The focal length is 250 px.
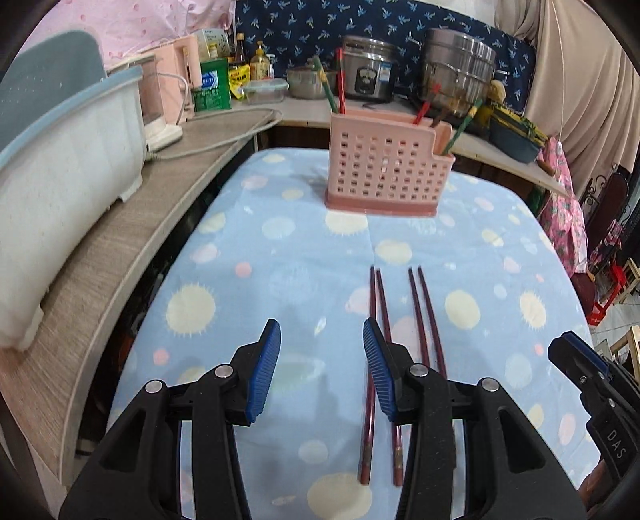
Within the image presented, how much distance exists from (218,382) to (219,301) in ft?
0.664

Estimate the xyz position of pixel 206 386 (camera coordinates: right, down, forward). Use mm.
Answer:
(-37, 41, 66)

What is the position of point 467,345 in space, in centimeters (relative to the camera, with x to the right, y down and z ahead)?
(16.3, 9.6, 22.7)

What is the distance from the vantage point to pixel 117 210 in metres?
0.260

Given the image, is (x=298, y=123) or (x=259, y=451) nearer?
(x=259, y=451)

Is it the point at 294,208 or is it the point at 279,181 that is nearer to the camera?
the point at 294,208

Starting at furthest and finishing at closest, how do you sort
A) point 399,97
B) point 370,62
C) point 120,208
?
point 399,97
point 370,62
point 120,208

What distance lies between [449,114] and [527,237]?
555 millimetres

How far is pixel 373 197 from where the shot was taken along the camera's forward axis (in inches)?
13.80

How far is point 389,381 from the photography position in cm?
7.5

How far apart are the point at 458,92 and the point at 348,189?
65.9 cm

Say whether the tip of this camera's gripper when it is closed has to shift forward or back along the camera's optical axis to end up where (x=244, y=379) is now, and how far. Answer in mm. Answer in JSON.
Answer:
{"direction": "back", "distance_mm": 56}

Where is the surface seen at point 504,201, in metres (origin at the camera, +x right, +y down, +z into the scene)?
(0.425, -0.136, 0.444)

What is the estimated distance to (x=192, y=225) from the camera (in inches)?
13.41

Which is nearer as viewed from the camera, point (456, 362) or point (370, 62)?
point (456, 362)

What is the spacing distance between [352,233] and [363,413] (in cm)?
22.9

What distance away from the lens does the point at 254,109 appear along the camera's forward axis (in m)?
0.549

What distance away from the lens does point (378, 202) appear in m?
0.357

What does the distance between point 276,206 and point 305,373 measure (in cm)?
24.9

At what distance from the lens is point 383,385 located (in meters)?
0.080

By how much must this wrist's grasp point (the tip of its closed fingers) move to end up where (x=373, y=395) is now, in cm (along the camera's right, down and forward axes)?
(4.7, 8.8, 6.6)

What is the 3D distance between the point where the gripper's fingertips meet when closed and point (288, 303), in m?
0.134

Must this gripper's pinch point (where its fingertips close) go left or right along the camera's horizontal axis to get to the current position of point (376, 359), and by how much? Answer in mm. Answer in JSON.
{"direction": "right", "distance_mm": 24}

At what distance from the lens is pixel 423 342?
0.229 meters

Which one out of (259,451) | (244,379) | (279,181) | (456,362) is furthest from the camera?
(279,181)

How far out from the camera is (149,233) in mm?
233

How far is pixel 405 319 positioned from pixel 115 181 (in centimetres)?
40.0
